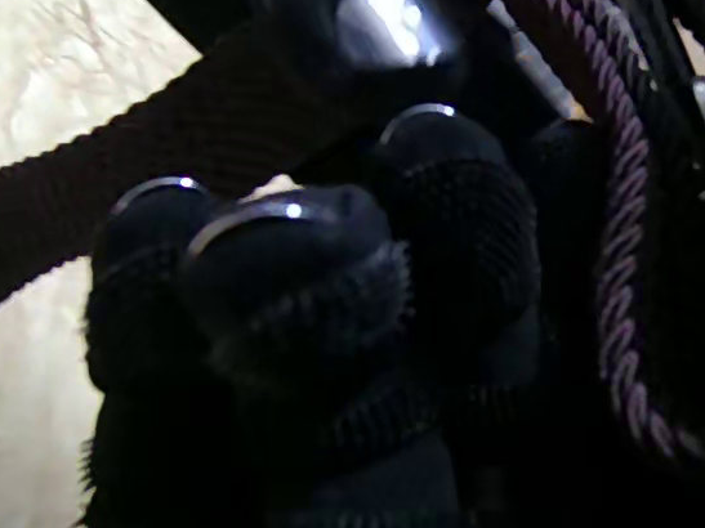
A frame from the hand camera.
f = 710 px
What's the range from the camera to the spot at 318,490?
around 80 millimetres
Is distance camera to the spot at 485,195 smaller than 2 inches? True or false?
false
